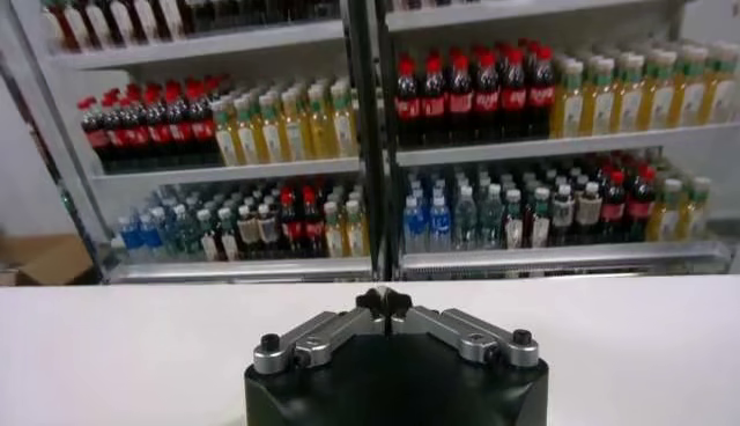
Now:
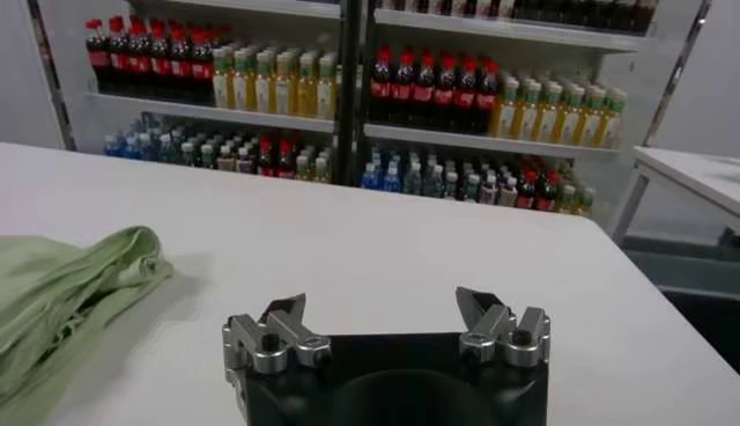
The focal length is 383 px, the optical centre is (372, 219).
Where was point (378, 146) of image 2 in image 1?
[416, 171]
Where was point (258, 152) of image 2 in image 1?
[280, 206]
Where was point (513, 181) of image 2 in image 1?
[594, 187]
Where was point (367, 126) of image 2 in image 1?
[399, 155]
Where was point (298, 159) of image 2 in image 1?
[326, 207]
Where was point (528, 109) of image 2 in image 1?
[601, 94]
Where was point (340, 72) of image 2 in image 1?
[356, 98]
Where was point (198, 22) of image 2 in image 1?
[196, 75]
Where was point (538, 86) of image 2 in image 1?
[609, 63]
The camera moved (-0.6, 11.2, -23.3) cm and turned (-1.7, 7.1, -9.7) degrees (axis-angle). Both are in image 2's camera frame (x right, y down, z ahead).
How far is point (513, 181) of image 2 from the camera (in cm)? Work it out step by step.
Match in image 1: (594, 187)
Lens distortion: small
Corrected for the turn = (594, 187) rotated by (1.7, -7.1, 9.7) degrees = (538, 210)
Disparity in y = 210 − 181 = 29 px
Pixels from centre = 210 − 219 = -9 px
Depth = (focal length × move down − pixels from centre × move ahead) / disparity = (383 × 11.2 − (-9) × (-23.3)) / 29 = (4289.6 − 209.7) / 29 = 4079.9 / 29 = 140.7 cm
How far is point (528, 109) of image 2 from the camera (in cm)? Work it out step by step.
Match in image 1: (601, 94)
Lens distortion: small
Corrected for the turn = (601, 94) rotated by (1.7, -7.1, 9.7) degrees = (560, 124)
Disparity in x = 560 − 528 = 32 px
Pixels from centre = 560 − 372 = 188 px
Depth = (focal length × move right − pixels from centre × move ahead) / disparity = (383 × (-0.6) − 188 × (-23.3)) / 32 = (-229.8 − (-4380.4)) / 32 = 4150.6 / 32 = 129.7 cm
